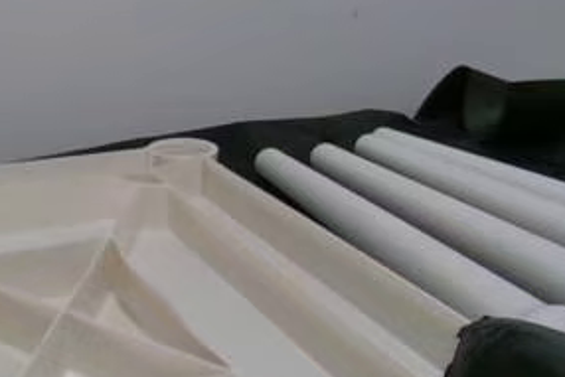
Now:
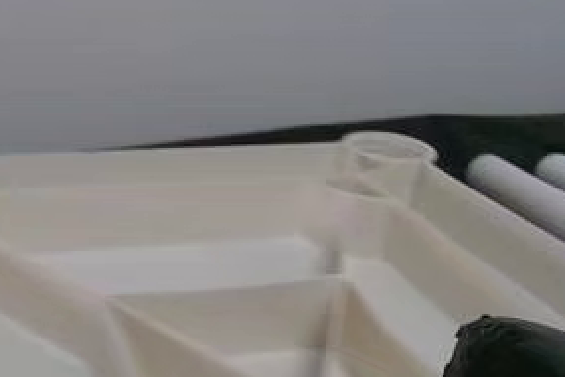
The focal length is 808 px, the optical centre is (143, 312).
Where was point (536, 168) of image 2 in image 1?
[308, 157]
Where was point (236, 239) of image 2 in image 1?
[62, 227]
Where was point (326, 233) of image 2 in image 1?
[123, 213]
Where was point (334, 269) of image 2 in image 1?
[129, 239]
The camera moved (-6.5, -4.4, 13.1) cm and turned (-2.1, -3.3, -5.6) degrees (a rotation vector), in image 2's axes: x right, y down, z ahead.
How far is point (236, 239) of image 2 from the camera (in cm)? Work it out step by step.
Match in image 1: (62, 227)
Lens distortion: small
Corrected for the turn = (62, 227) rotated by (2.1, 3.3, 5.6) degrees = (119, 192)
Disparity in x = 119 − 236 = -117 px
Pixels from centre = 119 − 143 = -24 px
Depth = (focal length × move right − pixels from centre × move ahead) / disparity = (808 × (-6.5) − (-24) × 13.1) / (-117) = (-5252 − (-314.4)) / (-117) = -4937.6 / (-117) = 42.2 cm
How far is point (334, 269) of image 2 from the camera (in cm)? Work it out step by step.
Match in image 1: (129, 239)
Lens distortion: small
Corrected for the turn = (129, 239) rotated by (2.1, 3.3, 5.6) degrees = (184, 210)
Disparity in x = 184 − 334 = -150 px
Pixels from centre = 184 − 143 = 41 px
Depth = (focal length × move right − pixels from centre × move ahead) / disparity = (808 × (-6.5) − 41 × 13.1) / (-150) = (-5252 − 537.1) / (-150) = -5789.1 / (-150) = 38.6 cm
